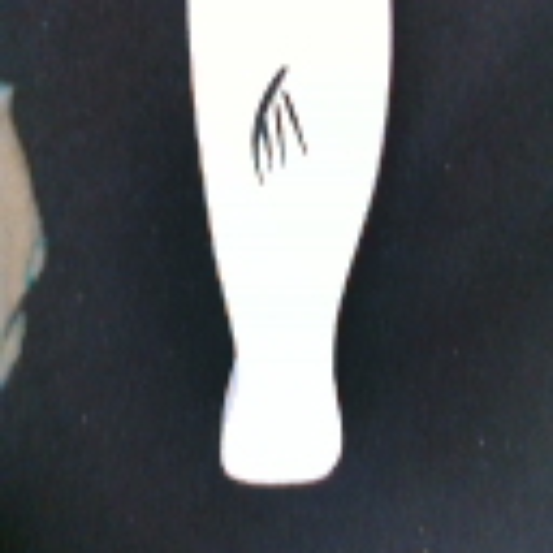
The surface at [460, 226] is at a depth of ten centimetres.
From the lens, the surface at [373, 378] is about eleven centimetres away.
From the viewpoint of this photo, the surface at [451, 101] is nine centimetres away.
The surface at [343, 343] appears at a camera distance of eleven centimetres.
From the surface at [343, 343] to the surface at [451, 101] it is four centimetres.
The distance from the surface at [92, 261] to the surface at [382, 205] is six centimetres.
